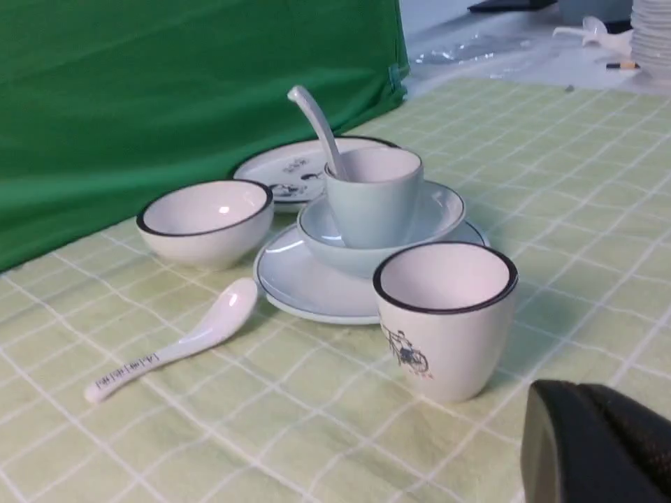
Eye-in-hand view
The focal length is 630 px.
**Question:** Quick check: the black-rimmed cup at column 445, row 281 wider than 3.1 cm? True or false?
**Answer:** True

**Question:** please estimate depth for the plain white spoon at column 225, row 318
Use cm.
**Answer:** 44.2 cm

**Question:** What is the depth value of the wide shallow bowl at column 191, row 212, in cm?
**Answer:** 56.2 cm

